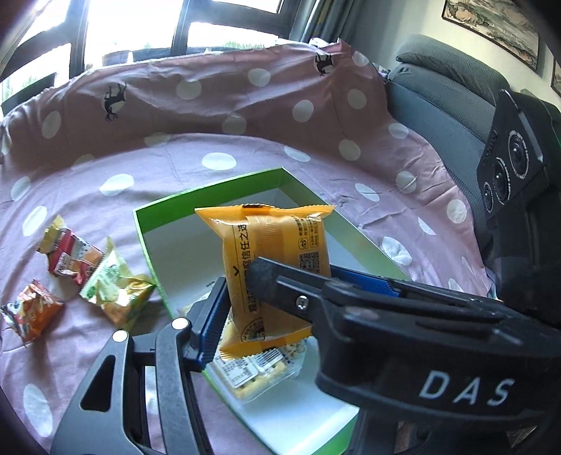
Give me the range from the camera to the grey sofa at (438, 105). From the look of it, the grey sofa at (438, 105) is 530 mm from the camera.
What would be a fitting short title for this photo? Robot gripper handling a packet
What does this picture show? A black robot gripper holds a packet over an open box on a spotted cloth, with a few shiny wrapped items lying to the left.
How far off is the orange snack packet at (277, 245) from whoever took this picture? The orange snack packet at (277, 245) has a depth from the camera of 102 mm.
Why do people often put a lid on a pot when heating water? A lid keeps heat in, so the water boils sooner.
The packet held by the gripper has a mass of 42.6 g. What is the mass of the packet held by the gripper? Its mass is 42.6 g.
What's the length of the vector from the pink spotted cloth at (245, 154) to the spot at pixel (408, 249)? The distance from the pink spotted cloth at (245, 154) to the spot at pixel (408, 249) is 378 mm.
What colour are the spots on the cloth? The spots on the cloth are white.
